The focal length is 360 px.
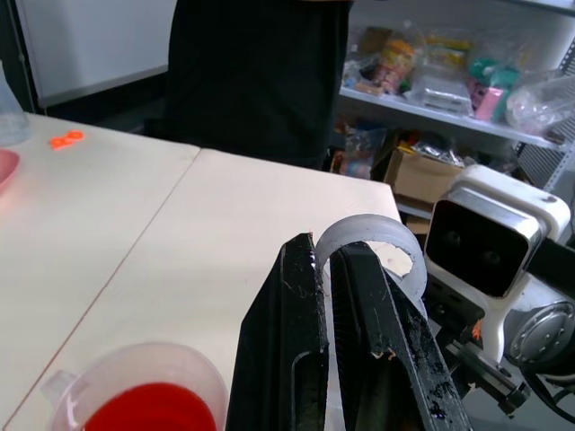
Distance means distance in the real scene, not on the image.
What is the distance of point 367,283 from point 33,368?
35.1 cm

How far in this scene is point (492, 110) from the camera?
1.420 meters

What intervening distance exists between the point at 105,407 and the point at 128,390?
0.016 meters

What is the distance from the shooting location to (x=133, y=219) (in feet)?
1.620

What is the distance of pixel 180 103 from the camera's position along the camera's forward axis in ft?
2.658

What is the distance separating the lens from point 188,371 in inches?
9.43

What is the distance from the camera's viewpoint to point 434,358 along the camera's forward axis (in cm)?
6.2

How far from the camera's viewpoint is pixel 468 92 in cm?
146.7

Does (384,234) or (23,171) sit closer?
(384,234)

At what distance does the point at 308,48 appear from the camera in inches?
31.09

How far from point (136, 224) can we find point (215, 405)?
12.53 inches

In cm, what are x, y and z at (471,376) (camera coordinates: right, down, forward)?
(9.2, 7.9, 17.3)

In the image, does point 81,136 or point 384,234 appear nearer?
point 384,234

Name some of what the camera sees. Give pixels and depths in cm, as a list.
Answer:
- cup (135, 395): 24.2 cm

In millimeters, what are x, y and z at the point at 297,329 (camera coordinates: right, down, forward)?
(2, 20, 62)

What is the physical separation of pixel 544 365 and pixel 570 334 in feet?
0.092

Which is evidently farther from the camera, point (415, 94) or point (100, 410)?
point (415, 94)

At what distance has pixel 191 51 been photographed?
805 mm
